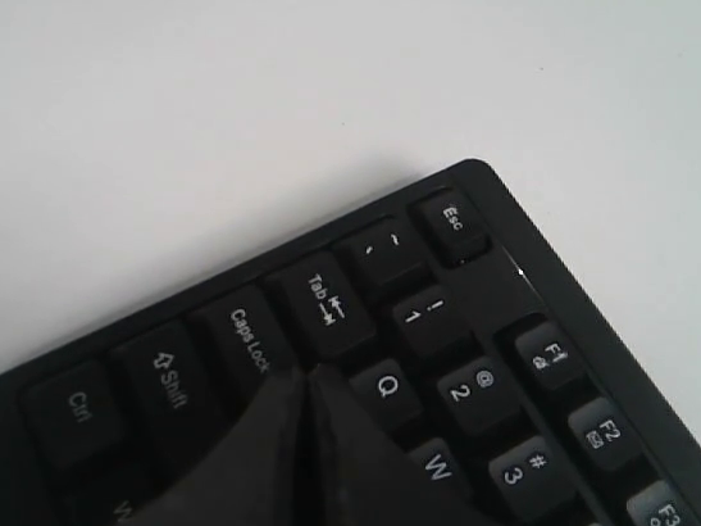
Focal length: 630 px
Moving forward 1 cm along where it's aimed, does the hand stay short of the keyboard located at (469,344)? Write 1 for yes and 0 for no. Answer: 1
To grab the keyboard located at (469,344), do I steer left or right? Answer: right
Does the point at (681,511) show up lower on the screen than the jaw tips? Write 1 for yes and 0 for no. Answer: 1
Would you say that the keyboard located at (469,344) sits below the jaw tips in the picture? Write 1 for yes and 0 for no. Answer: 0
